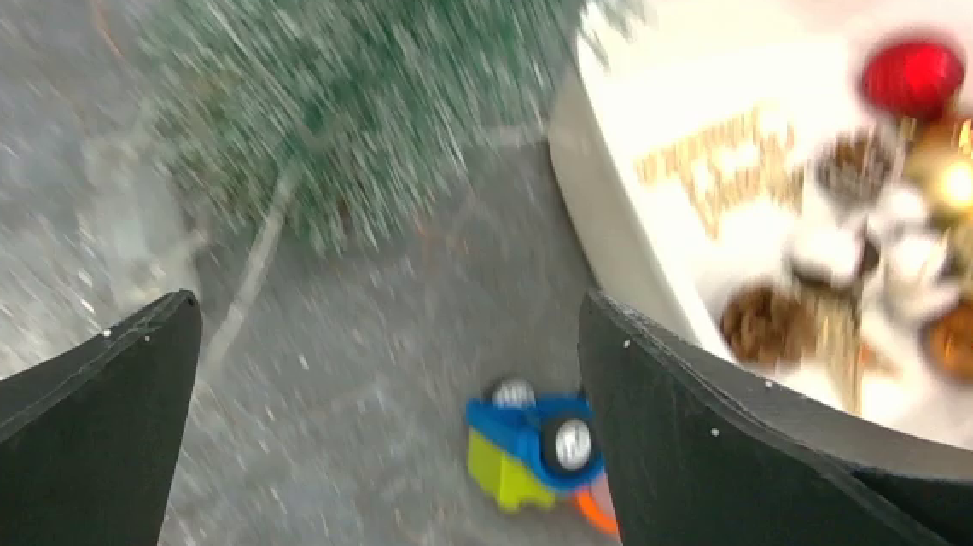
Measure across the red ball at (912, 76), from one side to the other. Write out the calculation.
Real size: about 5.0 cm
Edges: (900, 114), (926, 38)
Size in the image = sqrt((926 - 900)^2 + (114 - 38)^2) = 80 px
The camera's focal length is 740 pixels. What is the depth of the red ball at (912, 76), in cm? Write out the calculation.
Distance = focal length * real size / size in the image = 740 * 5.0 / 80 = 46.2 cm
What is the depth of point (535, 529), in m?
0.323
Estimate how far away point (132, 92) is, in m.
0.342
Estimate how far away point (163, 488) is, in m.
0.127
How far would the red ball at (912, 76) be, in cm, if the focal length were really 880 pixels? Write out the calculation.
Distance = focal length * real size / size in the image = 880 * 5.0 / 80 = 55.0 cm
